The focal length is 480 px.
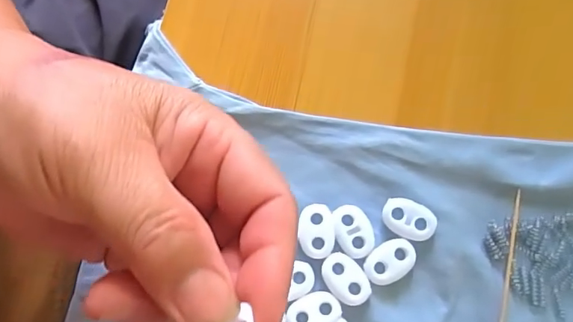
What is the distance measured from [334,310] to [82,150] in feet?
0.382

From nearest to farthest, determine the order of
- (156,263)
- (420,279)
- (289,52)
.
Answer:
(156,263) → (420,279) → (289,52)

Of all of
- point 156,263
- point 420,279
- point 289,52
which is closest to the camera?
point 156,263

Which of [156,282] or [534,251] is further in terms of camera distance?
[534,251]

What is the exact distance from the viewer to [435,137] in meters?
0.206

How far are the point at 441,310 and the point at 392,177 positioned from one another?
5.8cm

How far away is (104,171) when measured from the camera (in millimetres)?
126

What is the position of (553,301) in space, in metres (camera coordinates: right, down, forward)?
(0.109, 0.057, 0.194)

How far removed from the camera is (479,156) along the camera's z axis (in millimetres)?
204

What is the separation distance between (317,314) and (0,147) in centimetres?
12.7

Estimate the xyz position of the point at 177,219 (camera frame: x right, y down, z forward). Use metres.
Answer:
(-0.029, 0.016, 0.128)

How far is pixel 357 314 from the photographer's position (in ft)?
0.634

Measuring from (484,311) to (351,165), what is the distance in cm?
8.0

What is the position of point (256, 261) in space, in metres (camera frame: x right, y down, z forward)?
(-0.008, 0.029, 0.136)

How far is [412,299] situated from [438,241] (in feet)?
0.085

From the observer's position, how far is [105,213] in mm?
124

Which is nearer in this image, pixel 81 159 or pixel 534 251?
pixel 81 159

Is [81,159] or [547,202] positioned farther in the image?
[547,202]

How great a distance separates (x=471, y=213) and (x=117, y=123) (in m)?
0.145

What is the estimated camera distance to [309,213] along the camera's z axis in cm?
20.2

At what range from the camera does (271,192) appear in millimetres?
144

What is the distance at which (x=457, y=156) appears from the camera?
0.204 m

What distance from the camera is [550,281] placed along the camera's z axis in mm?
195
